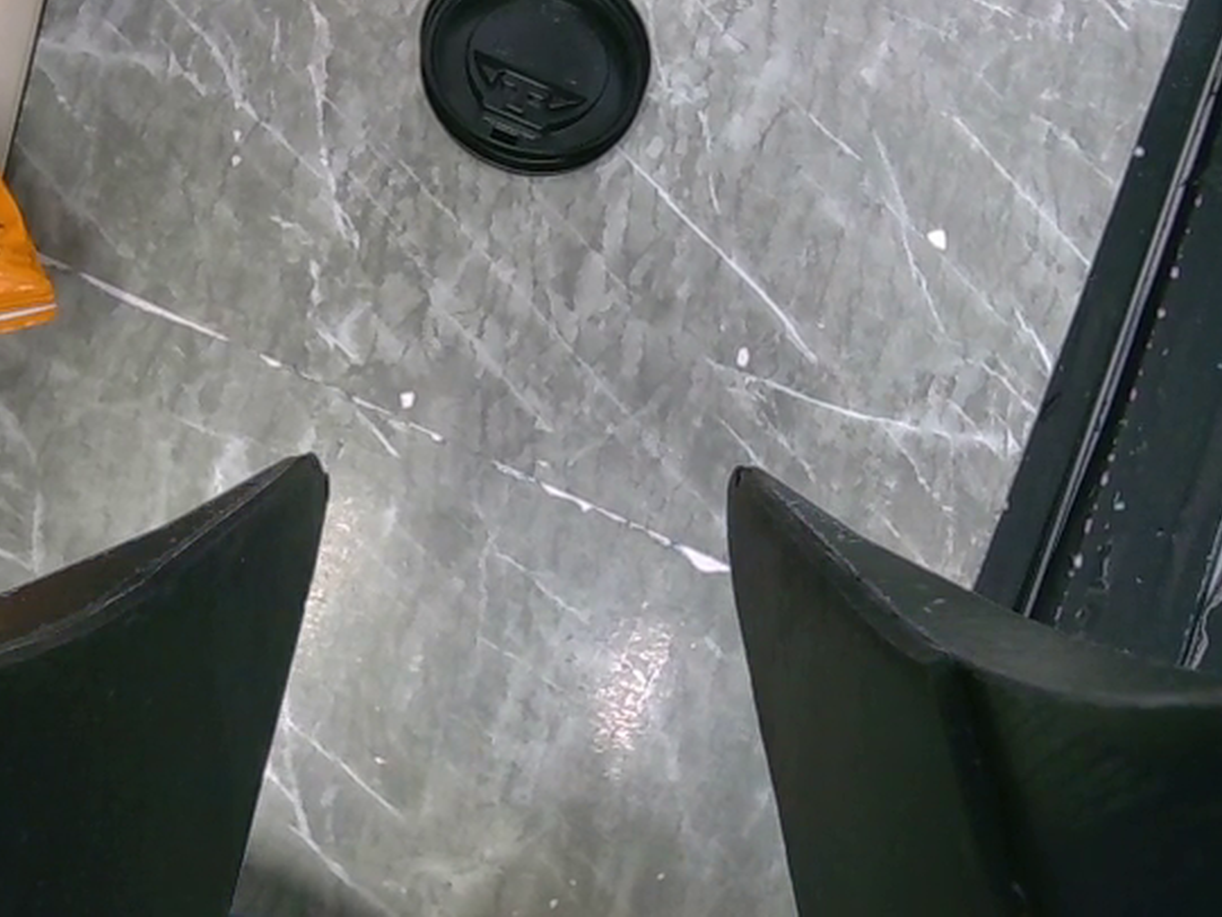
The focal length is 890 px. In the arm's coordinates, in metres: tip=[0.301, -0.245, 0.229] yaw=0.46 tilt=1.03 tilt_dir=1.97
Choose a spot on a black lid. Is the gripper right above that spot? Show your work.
Black lid: at (531, 46)
Spot straight below the gripper: (494, 497)
Gap right in the picture ≈ 0.012 m
Gap up in the picture ≈ 0.184 m
Picture right, in the arm's axes = (cos(yaw), sin(yaw)) = (cos(0.46), sin(0.46)) = (0.896, 0.444)
Picture up, in the arm's axes = (-sin(yaw), cos(yaw)) = (-0.444, 0.896)
Move = gap right × picture right + gap up × picture up = 0.012 × (0.896, 0.444) + 0.184 × (-0.444, 0.896) = (-0.071, 0.170) m
Target = tip + move = (0.301, -0.245) + (-0.071, 0.170) = (0.230, -0.075) m
Length of the move = √((-0.071)² + 0.170²) = 0.184 m
Lined up (within 0.02 m)? 0.184 ≥ 0.02, so no
